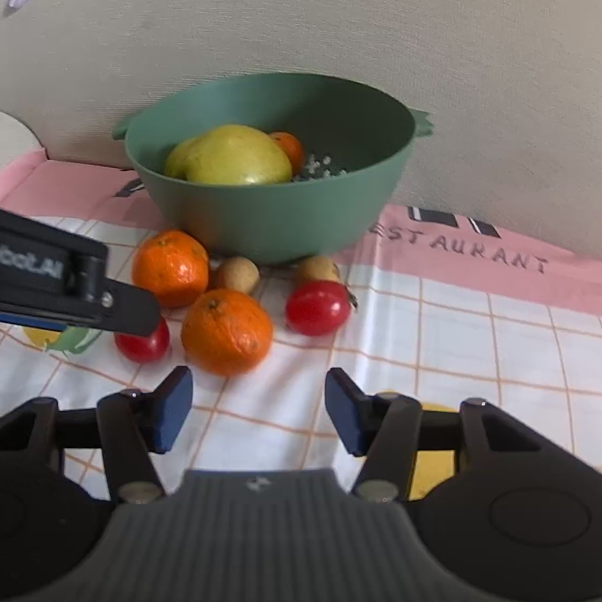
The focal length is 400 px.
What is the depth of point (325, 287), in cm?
21.0
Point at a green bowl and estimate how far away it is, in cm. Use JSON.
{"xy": [350, 122], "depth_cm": 31.6}
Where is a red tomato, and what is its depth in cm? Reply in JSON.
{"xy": [143, 349], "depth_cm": 19.9}
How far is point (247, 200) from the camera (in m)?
0.195
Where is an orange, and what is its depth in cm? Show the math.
Pixel: (227, 334)
Edges: (186, 314), (268, 351)
Size in pixels = sqrt((268 - 186)^2 + (351 - 314)^2) = 90 px
True size ≈ 4.4 cm
Depth = focal length * true size / size in pixels = 400 * 4.4 / 90 = 19.6 cm
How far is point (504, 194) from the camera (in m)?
0.317
